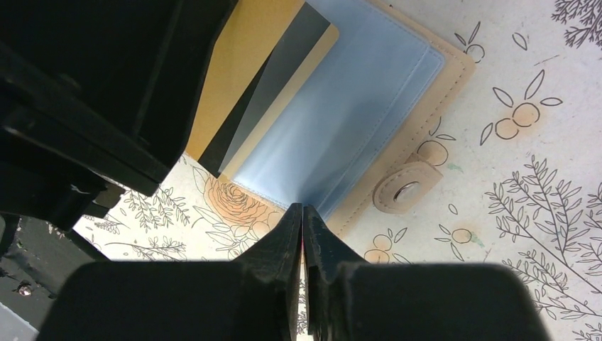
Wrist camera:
depth of the point at 417,185 (cm) ... 13.8
depth of the point at 356,154 (cm) ... 13.6
which farther the point at 128,146 vs the point at 569,207 ... point at 569,207
depth order the point at 162,187 vs the point at 15,96 - farther ... point at 162,187
